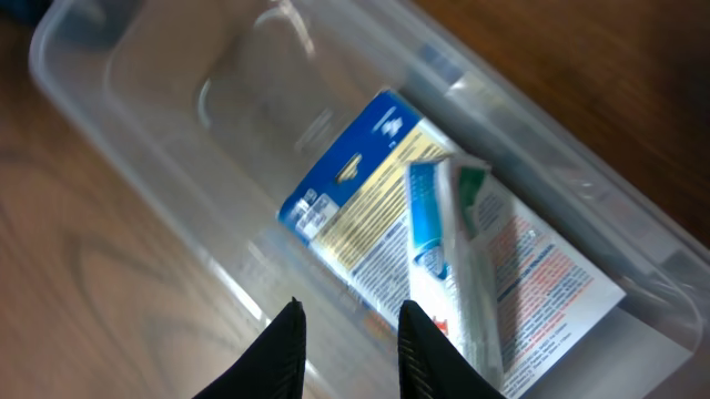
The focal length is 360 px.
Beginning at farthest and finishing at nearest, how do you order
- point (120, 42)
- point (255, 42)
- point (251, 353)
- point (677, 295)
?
point (120, 42), point (255, 42), point (677, 295), point (251, 353)

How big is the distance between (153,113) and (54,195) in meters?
0.110

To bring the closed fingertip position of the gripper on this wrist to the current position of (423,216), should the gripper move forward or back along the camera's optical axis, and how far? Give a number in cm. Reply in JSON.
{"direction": "forward", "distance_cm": 7.6}

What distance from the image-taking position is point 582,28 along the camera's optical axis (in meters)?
0.213

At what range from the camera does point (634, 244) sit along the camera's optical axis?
208 millimetres

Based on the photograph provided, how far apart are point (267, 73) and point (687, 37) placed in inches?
9.97

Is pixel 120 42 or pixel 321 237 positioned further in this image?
pixel 120 42

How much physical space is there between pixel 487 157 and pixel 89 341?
0.327 metres

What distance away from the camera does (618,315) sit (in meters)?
0.186

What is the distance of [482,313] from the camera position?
0.568 feet

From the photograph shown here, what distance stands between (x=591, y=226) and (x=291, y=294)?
0.636ft

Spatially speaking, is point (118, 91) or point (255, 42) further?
point (118, 91)

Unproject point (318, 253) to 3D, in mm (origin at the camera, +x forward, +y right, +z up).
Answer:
(211, -19, -32)

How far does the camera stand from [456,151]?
0.198 metres

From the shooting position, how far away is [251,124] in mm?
253

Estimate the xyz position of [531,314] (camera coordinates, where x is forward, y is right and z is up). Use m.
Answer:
(0.186, 0.094, -0.061)

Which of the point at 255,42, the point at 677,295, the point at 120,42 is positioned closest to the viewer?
the point at 677,295

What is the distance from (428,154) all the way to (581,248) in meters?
0.110

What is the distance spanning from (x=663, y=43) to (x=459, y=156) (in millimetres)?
141

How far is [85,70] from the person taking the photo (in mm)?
280

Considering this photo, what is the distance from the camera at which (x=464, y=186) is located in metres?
0.184

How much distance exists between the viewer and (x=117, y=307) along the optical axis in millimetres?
275

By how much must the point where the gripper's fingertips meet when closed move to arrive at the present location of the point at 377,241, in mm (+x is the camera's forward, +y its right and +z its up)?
(106, 15, 11)

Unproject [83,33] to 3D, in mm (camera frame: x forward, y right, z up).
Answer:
(280, -210, 129)

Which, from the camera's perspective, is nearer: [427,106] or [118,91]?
[427,106]

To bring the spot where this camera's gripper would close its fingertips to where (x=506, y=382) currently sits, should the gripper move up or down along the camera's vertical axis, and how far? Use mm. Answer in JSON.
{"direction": "down", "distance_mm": 61}

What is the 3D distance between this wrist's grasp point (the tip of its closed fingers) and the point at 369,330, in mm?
152
